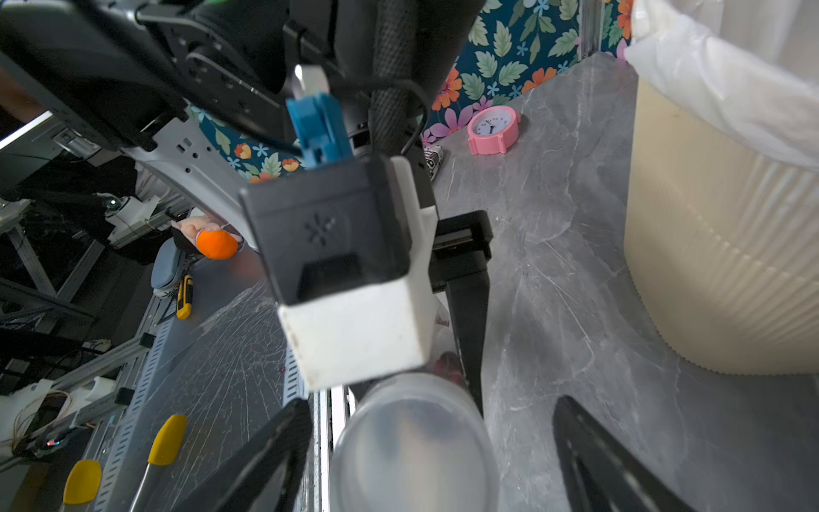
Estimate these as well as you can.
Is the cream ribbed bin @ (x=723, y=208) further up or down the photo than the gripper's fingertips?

Up

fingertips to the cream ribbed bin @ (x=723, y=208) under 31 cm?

Yes

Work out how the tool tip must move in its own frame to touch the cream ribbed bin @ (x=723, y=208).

Right 18.1 cm; up 3.1 cm; forward 10.5 cm

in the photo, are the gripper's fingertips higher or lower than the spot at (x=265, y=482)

Higher

